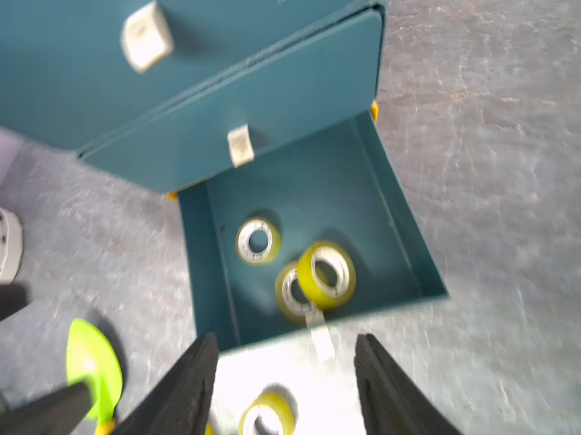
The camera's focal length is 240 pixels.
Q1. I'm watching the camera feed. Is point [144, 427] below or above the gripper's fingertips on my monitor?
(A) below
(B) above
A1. A

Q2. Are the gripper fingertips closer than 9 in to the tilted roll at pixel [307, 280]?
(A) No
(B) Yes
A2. B

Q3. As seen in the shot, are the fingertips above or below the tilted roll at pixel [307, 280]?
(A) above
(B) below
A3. B

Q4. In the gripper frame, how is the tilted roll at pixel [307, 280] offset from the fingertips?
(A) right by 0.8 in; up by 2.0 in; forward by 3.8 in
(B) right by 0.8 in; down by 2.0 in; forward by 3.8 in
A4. B

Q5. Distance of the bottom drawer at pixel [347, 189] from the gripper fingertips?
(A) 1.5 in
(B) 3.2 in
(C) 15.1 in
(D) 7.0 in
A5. D

